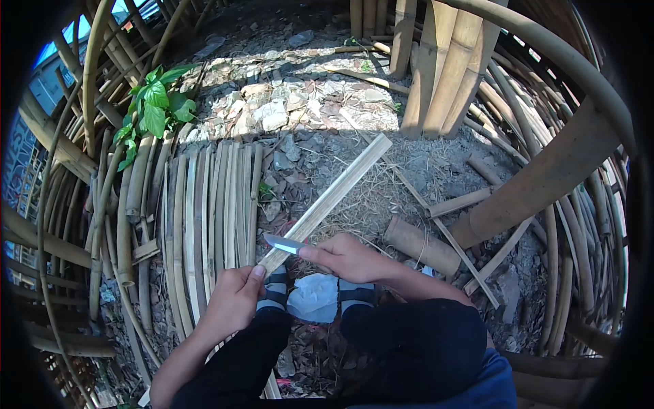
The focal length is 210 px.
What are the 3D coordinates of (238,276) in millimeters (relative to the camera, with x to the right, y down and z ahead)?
(-113, 88, 251)

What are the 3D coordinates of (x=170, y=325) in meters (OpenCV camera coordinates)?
(-0.586, 0.443, 0.548)

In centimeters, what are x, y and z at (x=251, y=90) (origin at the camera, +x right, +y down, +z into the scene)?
(-38.8, -64.3, 95.1)

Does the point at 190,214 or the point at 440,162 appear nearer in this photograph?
the point at 190,214

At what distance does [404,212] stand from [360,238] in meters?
0.179

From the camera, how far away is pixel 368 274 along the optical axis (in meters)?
0.276

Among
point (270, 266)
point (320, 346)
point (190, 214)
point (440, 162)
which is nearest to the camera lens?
point (270, 266)

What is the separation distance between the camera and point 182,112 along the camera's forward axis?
29.54 inches

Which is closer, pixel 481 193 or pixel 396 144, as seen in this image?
pixel 481 193

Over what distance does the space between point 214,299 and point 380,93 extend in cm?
106.8

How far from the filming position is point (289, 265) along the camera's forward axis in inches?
24.16

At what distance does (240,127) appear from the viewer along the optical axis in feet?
2.837

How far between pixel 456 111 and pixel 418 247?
538mm

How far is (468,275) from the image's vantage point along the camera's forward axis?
578 millimetres

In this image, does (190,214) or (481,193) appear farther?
(190,214)

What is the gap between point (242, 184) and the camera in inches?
27.13

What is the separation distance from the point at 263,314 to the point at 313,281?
7.15 inches

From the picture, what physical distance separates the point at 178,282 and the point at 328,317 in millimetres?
500

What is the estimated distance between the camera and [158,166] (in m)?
0.750

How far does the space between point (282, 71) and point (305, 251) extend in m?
1.118

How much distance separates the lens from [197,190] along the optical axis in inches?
25.87

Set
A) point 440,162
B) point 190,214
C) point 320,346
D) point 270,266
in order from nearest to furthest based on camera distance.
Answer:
point 270,266 → point 320,346 → point 190,214 → point 440,162

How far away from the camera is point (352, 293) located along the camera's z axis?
0.515 meters
